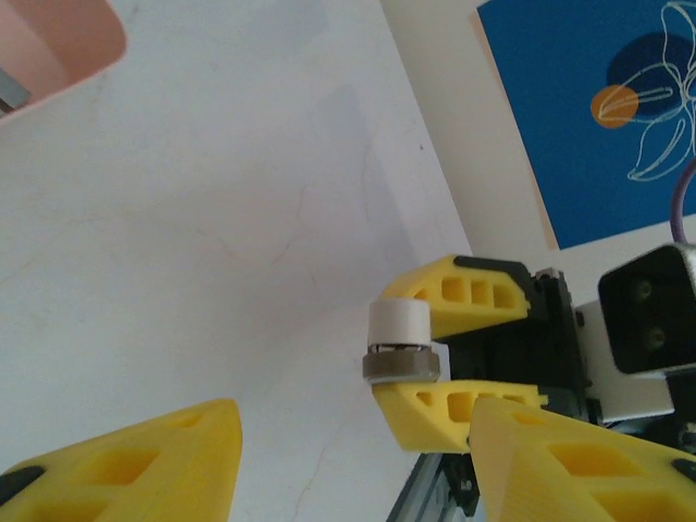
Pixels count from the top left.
For this image, is point x=502, y=344 less than 30 centimeters away from the camera?
(A) No
(B) Yes
Answer: (B) Yes
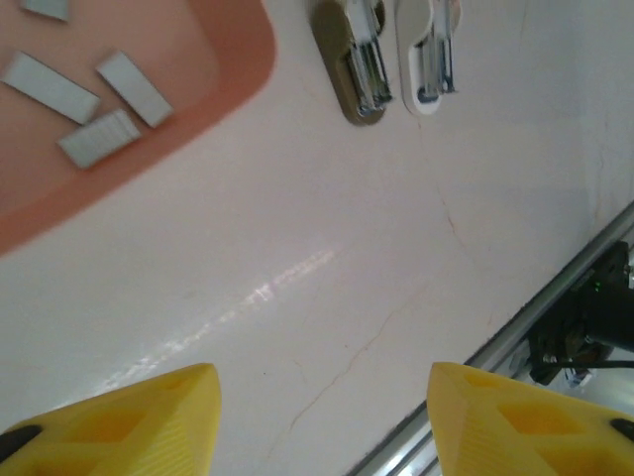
For this image, is point x=252, y=139 less than 10 centimeters away from the camera?
(A) No
(B) Yes
Answer: (A) No
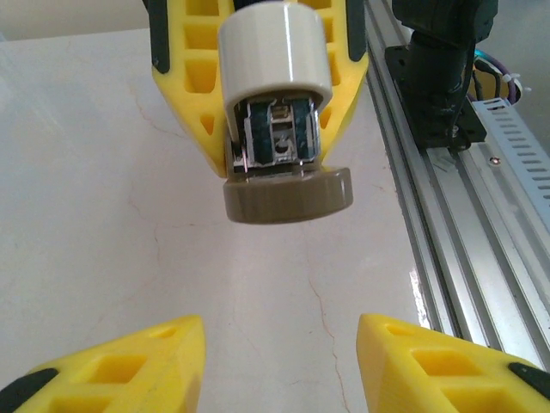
For this image, is point x=221, y=399 less than 30 centimeters away from the camera?
(A) Yes
(B) No
Answer: (A) Yes
